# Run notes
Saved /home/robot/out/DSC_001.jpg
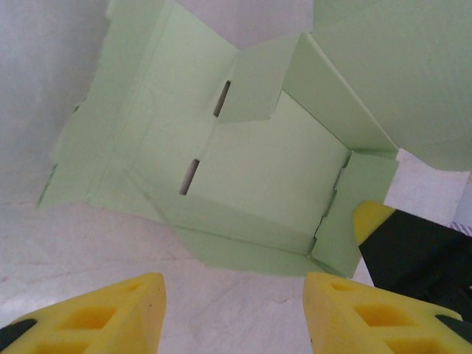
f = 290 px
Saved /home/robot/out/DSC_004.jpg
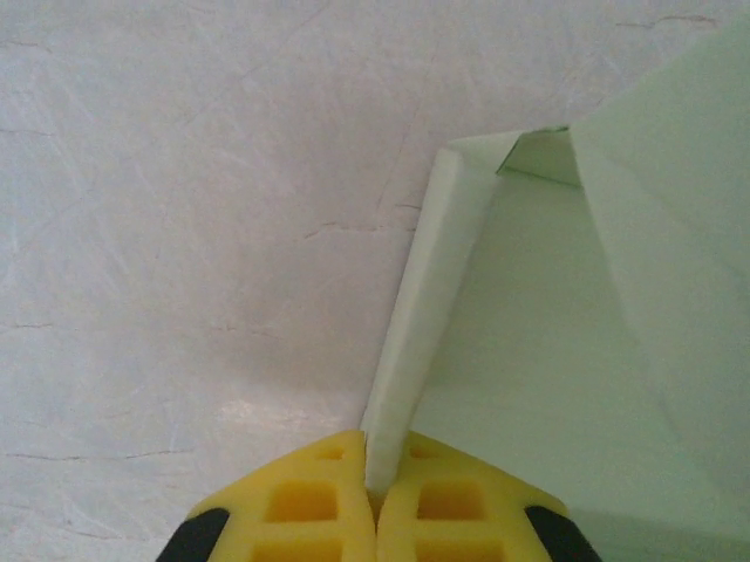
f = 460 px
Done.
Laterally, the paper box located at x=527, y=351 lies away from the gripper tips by 3.7 centimeters to the right.
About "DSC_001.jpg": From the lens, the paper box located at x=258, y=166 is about 18.7 centimeters away.
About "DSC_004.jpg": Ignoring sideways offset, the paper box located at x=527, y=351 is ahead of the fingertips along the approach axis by 2.2 centimeters.
